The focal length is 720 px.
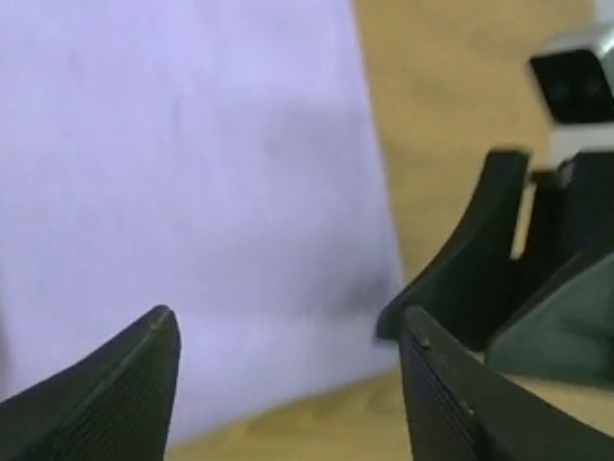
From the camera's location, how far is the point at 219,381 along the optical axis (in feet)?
1.08

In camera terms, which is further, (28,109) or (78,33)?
(78,33)

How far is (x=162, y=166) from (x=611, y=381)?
20.2 centimetres

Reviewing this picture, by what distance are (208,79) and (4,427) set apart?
0.922 feet

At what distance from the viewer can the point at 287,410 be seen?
14.44 inches

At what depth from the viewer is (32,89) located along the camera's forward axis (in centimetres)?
26.9

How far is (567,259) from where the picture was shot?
0.31 m

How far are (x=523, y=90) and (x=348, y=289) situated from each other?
0.33 metres

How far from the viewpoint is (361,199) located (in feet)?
1.42

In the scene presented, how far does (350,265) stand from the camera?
419mm

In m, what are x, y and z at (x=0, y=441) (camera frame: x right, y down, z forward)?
(-0.034, 0.024, 0.081)

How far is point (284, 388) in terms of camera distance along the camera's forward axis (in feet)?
1.18

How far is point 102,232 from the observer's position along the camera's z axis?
0.28m

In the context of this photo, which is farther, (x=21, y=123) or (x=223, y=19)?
(x=223, y=19)

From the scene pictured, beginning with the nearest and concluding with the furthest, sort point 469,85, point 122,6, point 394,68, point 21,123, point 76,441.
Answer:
point 76,441 → point 21,123 → point 122,6 → point 394,68 → point 469,85

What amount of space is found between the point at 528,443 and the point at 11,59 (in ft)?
0.80

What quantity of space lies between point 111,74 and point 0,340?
0.12 metres

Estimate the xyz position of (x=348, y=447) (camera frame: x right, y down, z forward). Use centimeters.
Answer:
(2.3, 11.9, 39.4)

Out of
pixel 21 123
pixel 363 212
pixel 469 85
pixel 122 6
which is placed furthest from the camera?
pixel 469 85

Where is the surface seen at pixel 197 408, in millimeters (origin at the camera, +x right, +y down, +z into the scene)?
(-48, 78, 314)

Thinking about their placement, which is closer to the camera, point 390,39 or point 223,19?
point 223,19

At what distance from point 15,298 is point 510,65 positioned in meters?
0.51

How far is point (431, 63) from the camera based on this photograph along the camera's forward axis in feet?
1.75
